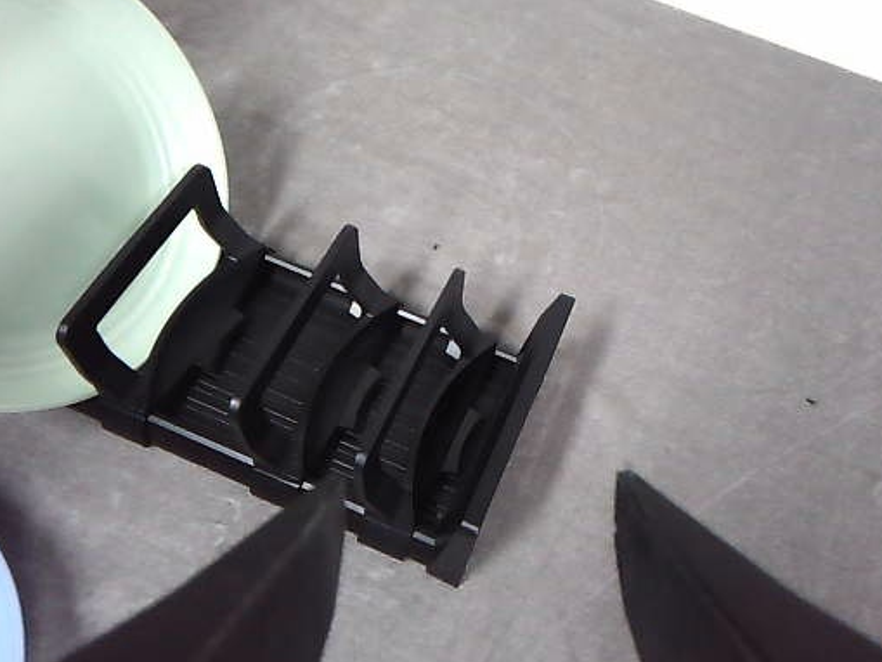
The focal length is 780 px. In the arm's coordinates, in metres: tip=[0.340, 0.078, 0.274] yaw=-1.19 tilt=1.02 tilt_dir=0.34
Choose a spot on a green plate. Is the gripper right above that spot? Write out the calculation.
Green plate: at (33, 160)
Where the gripper would land: below the image
Offset right in the image ≈ -0.191 m
Offset up in the image ≈ 0.218 m
Image right, in the arm's axes = (cos(yaw), sin(yaw)) = (cos(-1.19), sin(-1.19)) = (0.372, -0.928)
Image up, in the arm's axes = (-sin(yaw), cos(yaw)) = (0.928, 0.372)
Move = offset right × image right + offset up × image up = -0.191 × (0.372, -0.928) + 0.218 × (0.928, 0.372) = (0.131, 0.258) m
New position = tip + move = (0.340, 0.078) + (0.131, 0.258) = (0.471, 0.336) m
Distance to move = √(0.131² + 0.258²) = 0.289 m
Lined up (within 0.02 m)? 0.289 ≥ 0.02, so no
